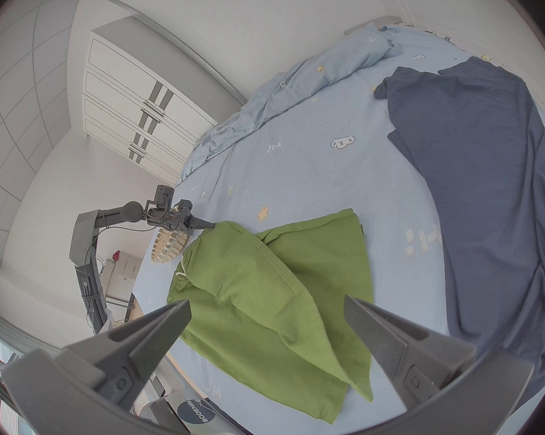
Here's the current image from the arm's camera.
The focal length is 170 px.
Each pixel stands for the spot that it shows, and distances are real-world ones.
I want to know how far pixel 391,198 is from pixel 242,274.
About 0.26 meters, straight-line.
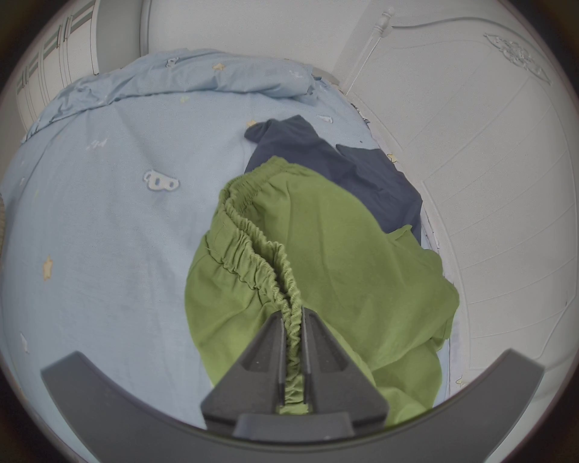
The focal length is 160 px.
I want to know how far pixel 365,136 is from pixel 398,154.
About 0.13 meters, straight-line.
